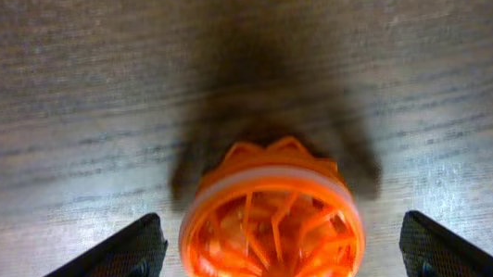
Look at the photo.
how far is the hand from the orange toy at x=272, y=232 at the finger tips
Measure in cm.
2 cm

